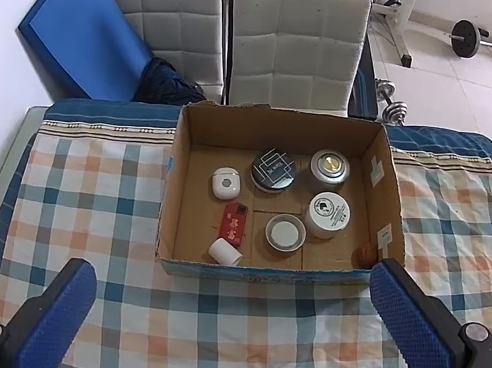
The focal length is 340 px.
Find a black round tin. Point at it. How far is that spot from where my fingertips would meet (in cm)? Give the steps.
Where the fingertips would meet: at (230, 249), depth ≈ 13.1 cm
Black round tin: at (273, 169), depth ≈ 56.7 cm
Ahead = object depth - fingertip depth = 56.7 - 13.1 = 43.6 cm
Right of the fingertips ≈ 7.2 cm
Down from the fingertips ≈ -2.0 cm
Distance = √(ahead² + right² + down²) = √(43.6² + 7.2² + (-2.0)²) = 44.2 cm
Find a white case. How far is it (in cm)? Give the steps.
Pixel: (226, 183)
Opposite edges: (225, 167), (226, 200)
Apparent size = √((226 - 225)² + (200 - 167)²) = 33 px
Physical size ≈ 5.6 cm
Distance from the camera = focal length · physical size / apparent size = 340 · 5.6 / 33 = 57.7 cm
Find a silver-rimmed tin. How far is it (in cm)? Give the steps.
Pixel: (285, 231)
Opposite edges: (264, 233), (305, 233)
Apparent size = 305 - 264 = 41 px
Physical size ≈ 6.5 cm
Distance from the camera = focal length · physical size / apparent size = 340 · 6.5 / 41 = 53.9 cm
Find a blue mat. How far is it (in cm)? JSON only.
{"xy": [86, 31], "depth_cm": 78.3}
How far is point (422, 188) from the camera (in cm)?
58.2
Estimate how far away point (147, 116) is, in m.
0.662
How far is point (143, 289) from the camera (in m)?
0.481
